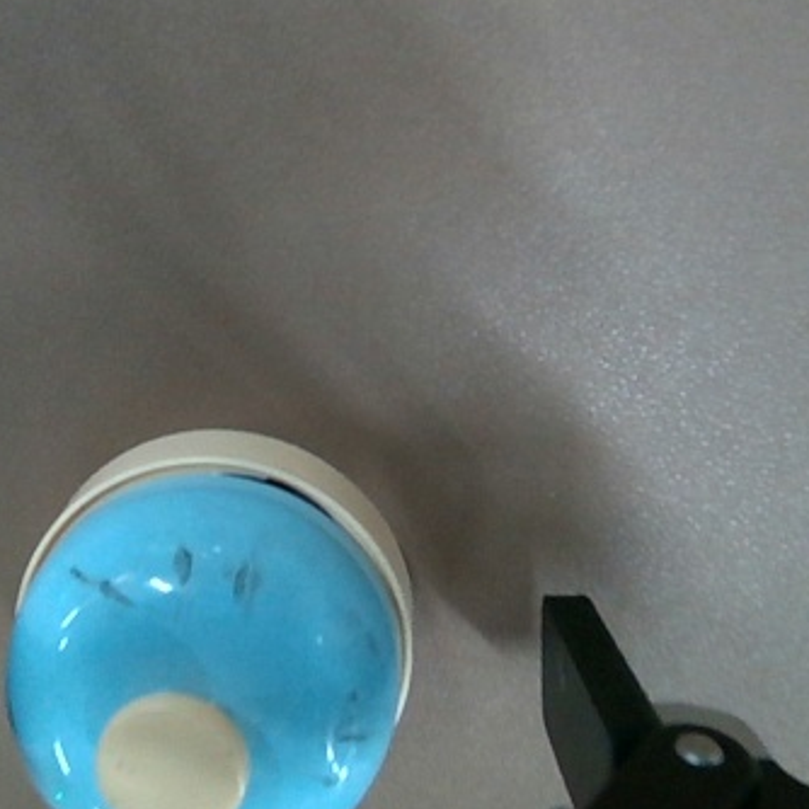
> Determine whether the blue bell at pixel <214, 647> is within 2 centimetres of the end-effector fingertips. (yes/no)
No
